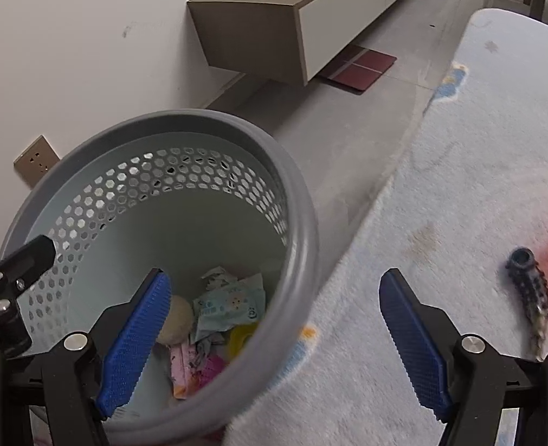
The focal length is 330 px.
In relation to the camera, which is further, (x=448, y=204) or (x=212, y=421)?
(x=448, y=204)

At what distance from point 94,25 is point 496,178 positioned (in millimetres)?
734

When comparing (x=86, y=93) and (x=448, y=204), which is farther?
(x=86, y=93)

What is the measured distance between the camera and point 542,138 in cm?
21.5

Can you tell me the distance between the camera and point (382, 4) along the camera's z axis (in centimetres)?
87.7

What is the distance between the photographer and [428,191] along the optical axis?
209 mm

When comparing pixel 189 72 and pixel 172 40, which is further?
pixel 189 72

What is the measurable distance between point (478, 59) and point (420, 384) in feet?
1.177

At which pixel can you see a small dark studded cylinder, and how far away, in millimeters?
[528,287], 150 millimeters

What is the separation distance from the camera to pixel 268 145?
0.739 ft

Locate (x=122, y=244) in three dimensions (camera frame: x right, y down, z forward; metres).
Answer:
(-0.170, 0.027, 0.348)

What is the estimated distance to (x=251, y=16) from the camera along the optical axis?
0.624 m

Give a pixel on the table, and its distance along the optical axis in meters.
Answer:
(463, 179), 0.209 meters

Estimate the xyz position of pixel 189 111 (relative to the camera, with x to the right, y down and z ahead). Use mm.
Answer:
(-72, -94, 265)

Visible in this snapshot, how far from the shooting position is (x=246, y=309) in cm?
39.1

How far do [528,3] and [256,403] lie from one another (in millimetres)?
2521

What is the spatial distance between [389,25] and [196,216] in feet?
4.338

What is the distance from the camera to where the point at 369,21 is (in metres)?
0.849

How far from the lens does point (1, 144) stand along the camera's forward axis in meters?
0.480
